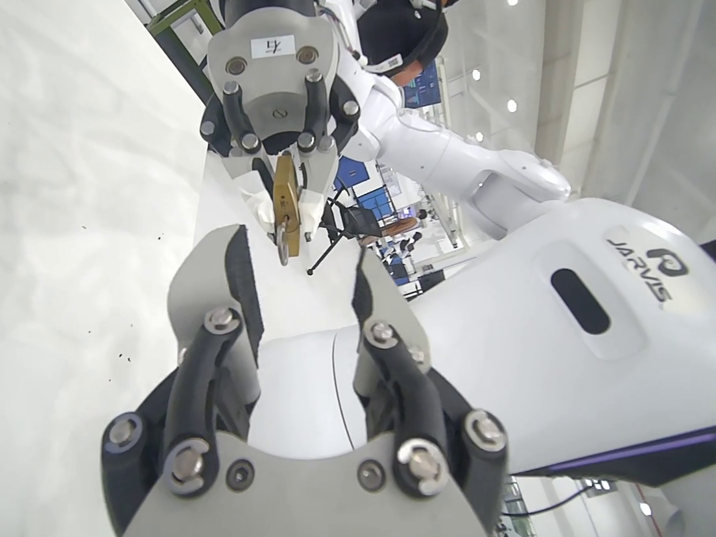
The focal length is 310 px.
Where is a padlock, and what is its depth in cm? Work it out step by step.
Position in the image: (288, 204)
Edge pixels: (284, 156), (288, 258)
Span in the image = √((288 - 284)² + (258 - 156)²) = 102 px
Real span ≈ 5.3 cm
Distance from the camera = focal length · real span / span in the image = 310 · 5.3 / 102 = 16.1 cm
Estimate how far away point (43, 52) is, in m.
0.30
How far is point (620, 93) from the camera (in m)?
3.52
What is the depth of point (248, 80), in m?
0.16
